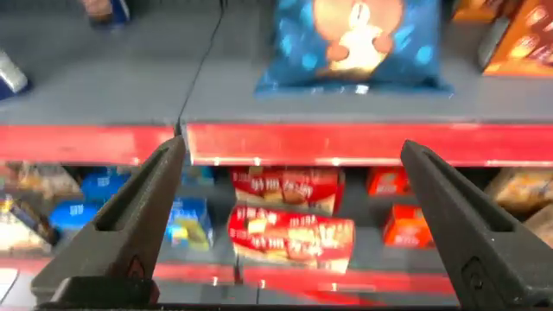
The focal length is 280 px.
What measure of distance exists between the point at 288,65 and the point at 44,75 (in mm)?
314

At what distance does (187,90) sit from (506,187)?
2.009 feet

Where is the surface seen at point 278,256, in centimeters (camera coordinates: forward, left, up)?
(54.4, -0.7, -19.9)

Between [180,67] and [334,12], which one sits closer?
[334,12]

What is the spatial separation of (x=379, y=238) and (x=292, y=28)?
487mm

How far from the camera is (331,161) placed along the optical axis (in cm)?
27.3

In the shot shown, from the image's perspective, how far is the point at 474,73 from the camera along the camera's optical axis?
300mm

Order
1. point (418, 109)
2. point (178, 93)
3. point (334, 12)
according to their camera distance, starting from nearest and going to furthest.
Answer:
1. point (334, 12)
2. point (418, 109)
3. point (178, 93)

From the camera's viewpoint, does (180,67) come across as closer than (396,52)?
No

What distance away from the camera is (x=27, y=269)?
63.6cm

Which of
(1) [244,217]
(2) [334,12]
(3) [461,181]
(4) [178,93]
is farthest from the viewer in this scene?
(1) [244,217]

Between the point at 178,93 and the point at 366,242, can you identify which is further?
the point at 366,242

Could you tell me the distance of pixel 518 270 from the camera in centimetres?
6.4

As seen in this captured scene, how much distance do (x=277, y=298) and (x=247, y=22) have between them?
0.55 meters

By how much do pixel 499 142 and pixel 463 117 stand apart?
0.04m

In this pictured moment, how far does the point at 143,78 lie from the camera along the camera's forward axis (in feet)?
1.09

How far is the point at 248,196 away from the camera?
0.65 meters

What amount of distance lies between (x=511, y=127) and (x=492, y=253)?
9.62 inches

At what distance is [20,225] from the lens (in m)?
0.60

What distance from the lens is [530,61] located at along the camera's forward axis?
0.28 meters

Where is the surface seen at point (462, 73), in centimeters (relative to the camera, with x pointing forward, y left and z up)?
(30.1, -20.2, 8.6)

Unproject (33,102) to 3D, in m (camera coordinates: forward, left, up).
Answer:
(0.320, 0.276, 0.058)

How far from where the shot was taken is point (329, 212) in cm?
62.4
